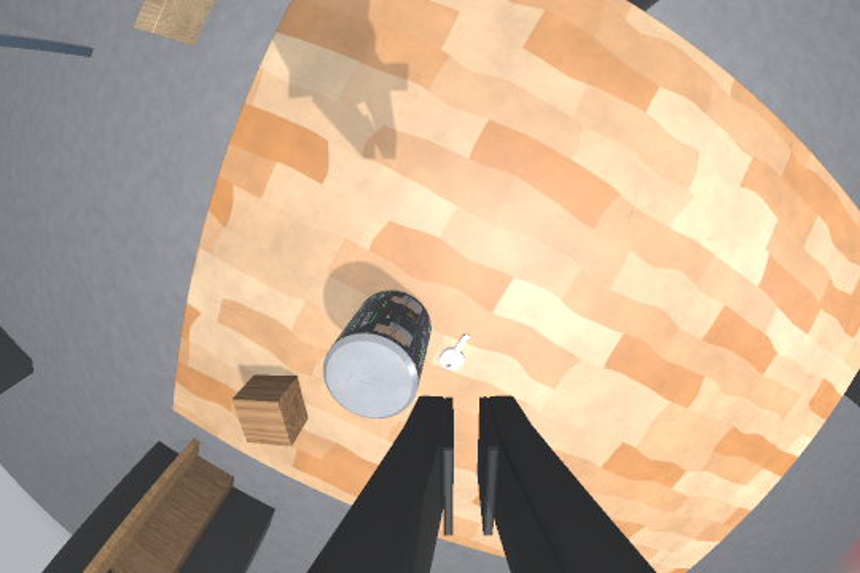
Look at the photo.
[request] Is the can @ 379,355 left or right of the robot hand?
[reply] Should be left.
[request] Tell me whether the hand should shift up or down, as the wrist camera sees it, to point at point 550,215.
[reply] The answer is up.
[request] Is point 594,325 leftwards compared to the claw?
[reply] No.
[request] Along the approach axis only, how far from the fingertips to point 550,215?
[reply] About 27 cm, forward only.
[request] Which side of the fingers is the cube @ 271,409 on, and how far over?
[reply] 18 cm to the left.
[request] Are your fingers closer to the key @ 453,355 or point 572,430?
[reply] It's the key @ 453,355.
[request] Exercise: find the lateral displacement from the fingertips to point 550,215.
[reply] It comes to 8 cm to the right.
